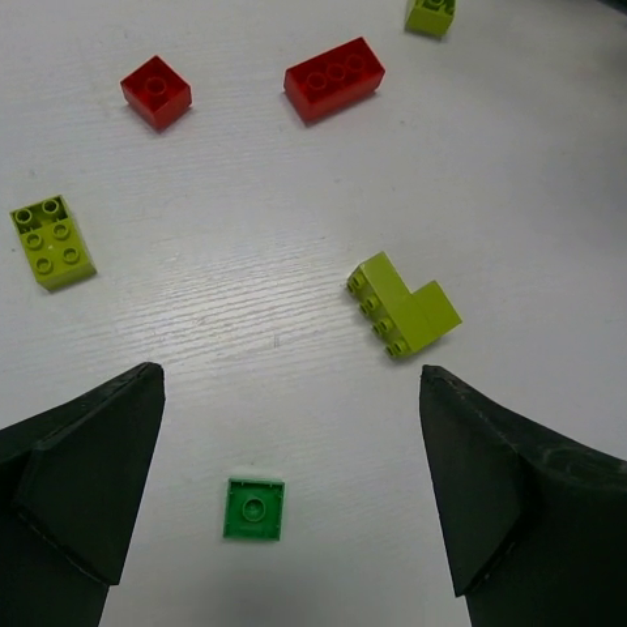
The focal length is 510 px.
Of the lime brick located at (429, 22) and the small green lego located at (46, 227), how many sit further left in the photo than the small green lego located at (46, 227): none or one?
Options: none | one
none
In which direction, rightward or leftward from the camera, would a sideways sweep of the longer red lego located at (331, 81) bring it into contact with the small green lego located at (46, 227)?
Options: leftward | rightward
leftward
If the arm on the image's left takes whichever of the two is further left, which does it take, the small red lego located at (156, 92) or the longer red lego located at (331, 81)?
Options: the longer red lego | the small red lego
the small red lego
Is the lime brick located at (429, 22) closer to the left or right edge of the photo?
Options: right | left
right
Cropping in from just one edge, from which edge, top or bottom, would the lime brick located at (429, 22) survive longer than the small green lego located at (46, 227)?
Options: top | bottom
bottom
